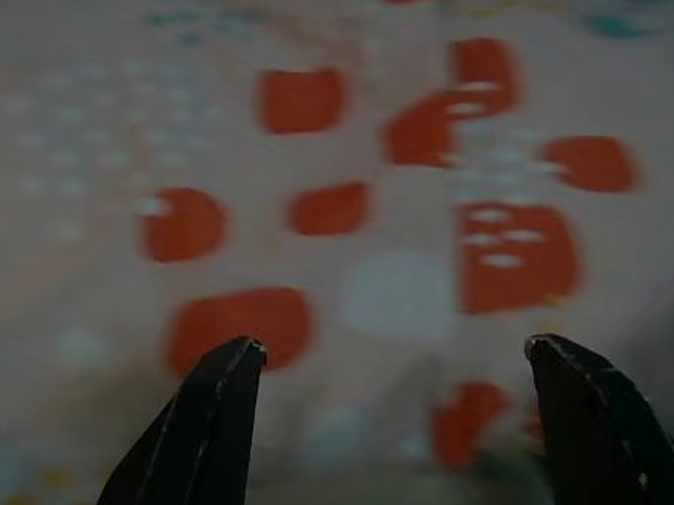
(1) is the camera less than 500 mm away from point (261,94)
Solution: Yes.
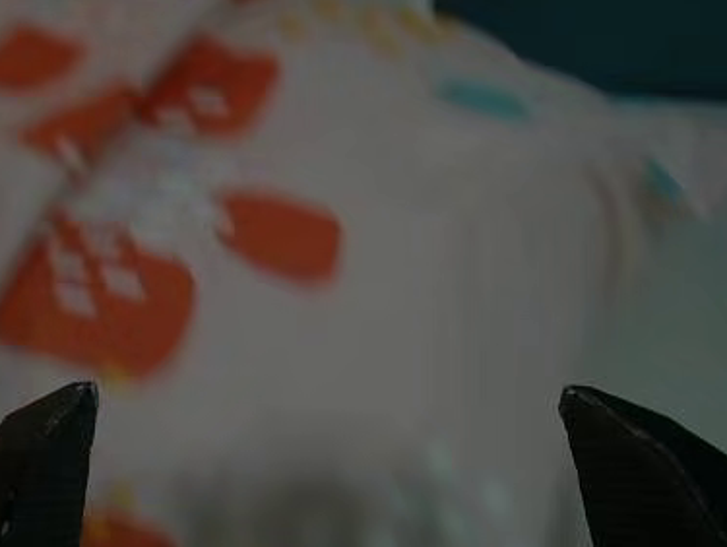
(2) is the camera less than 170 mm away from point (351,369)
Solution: No.
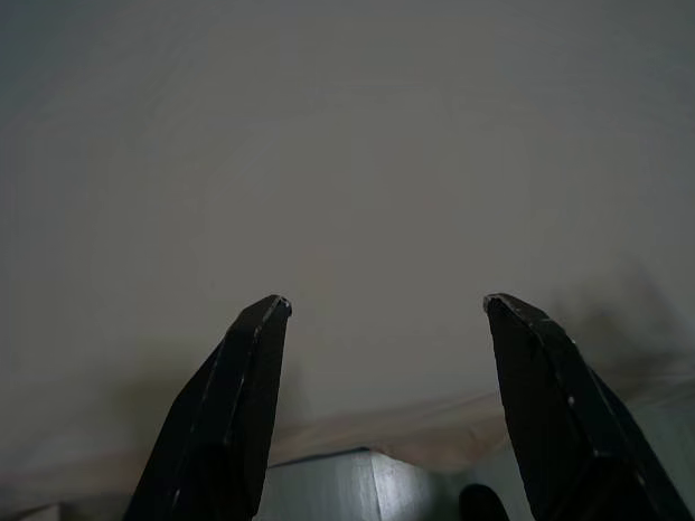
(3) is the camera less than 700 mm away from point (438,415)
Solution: Yes.
